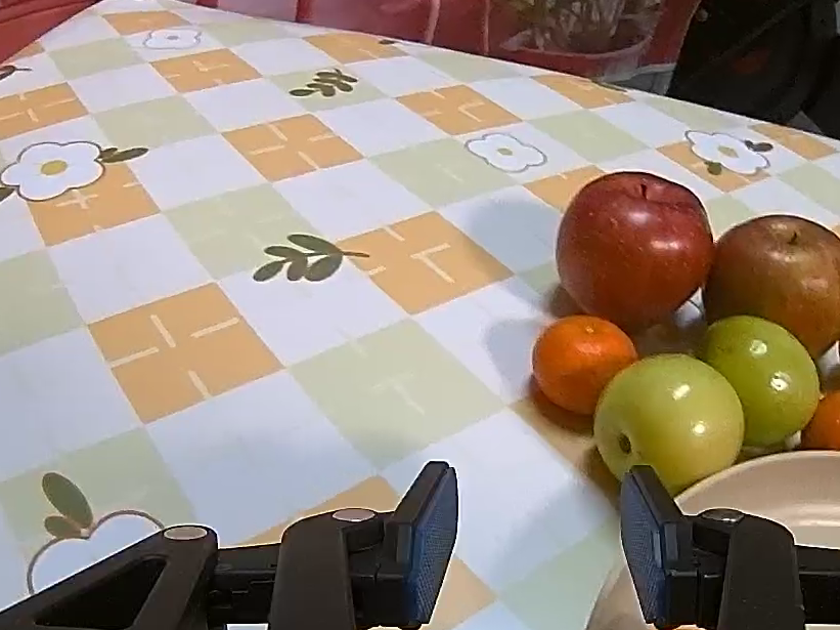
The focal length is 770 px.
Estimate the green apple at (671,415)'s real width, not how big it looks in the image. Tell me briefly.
4.6cm or so.
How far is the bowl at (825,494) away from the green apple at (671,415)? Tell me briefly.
Looks like 6.7cm.
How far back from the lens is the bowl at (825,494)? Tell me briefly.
It's roughly 24.2cm from the lens.
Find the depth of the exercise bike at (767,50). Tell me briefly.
It's about 137.2cm away.
